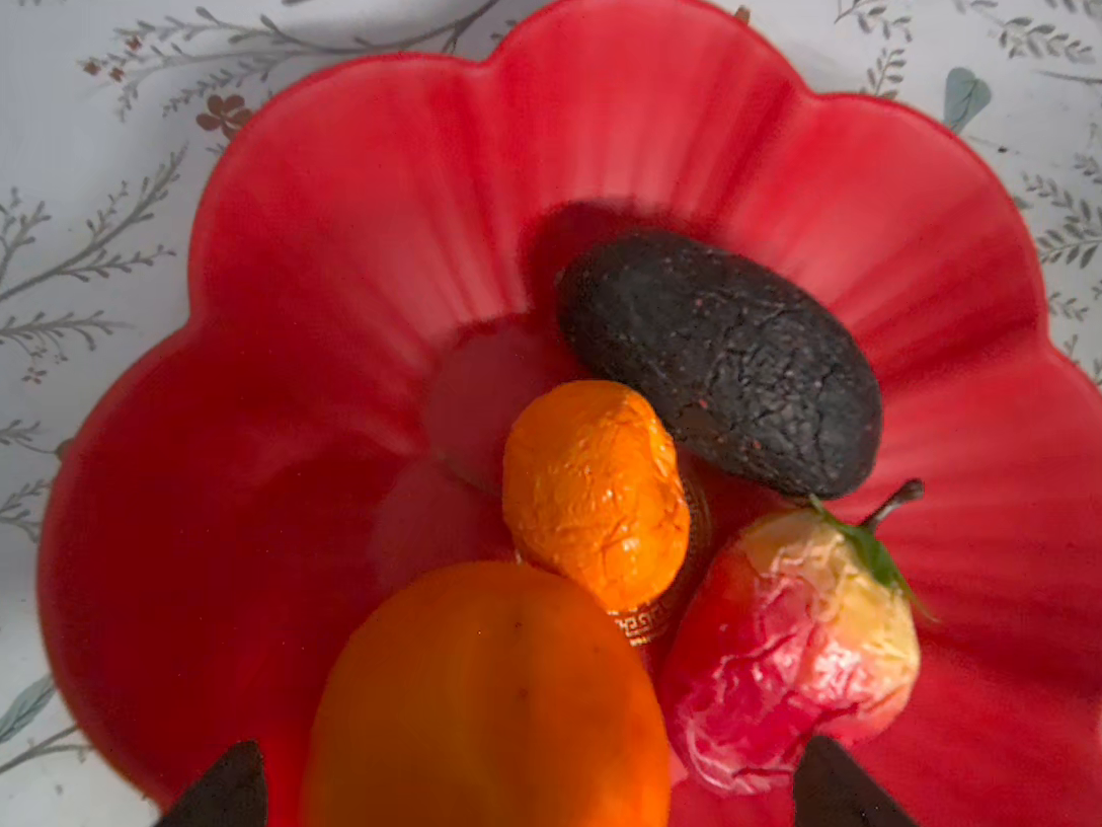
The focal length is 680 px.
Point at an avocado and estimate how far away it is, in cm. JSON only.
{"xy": [686, 321], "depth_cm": 16.7}
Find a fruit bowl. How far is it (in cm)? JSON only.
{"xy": [281, 469], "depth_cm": 16.7}
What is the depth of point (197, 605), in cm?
14.7
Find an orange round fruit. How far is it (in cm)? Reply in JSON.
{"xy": [490, 748], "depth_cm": 11.5}
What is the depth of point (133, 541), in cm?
13.9
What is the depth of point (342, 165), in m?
0.160
